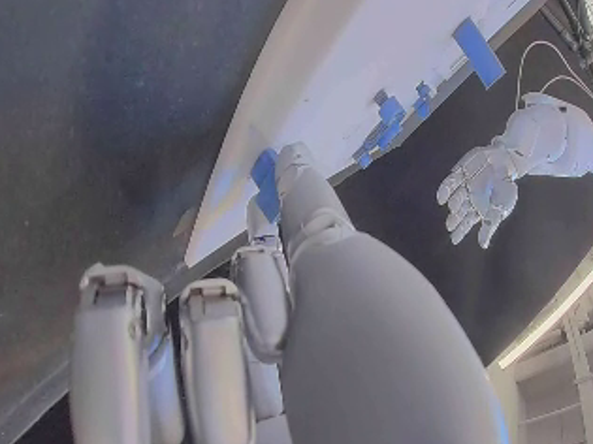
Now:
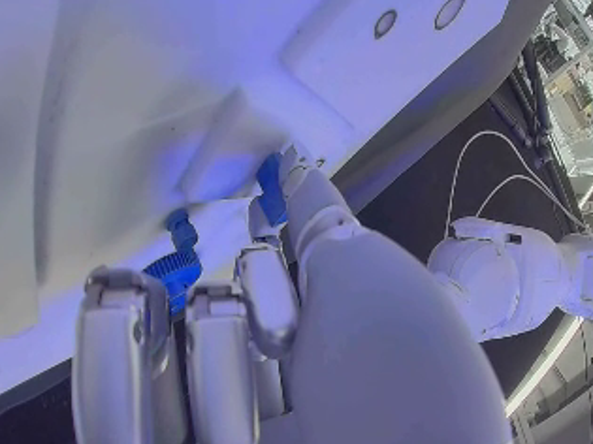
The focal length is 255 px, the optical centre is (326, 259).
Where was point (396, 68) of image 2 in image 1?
[502, 14]
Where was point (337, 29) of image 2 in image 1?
[497, 8]
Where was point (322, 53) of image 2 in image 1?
[490, 16]
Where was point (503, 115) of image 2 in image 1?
[552, 23]
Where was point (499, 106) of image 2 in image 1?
[548, 14]
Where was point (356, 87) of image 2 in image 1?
[489, 25]
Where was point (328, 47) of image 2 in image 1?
[492, 14]
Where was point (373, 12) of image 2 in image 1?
[507, 1]
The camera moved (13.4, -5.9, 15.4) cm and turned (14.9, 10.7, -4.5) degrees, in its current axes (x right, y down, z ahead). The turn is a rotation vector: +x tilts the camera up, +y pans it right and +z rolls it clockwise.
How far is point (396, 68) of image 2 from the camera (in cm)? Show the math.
Same point in image 1: (502, 14)
Lens distortion: too large to triangulate
Estimated depth ≈ 13.2 cm
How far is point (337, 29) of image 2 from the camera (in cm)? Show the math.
Same point in image 1: (497, 8)
Lens distortion: too large to triangulate
Estimated depth ≈ 7.9 cm
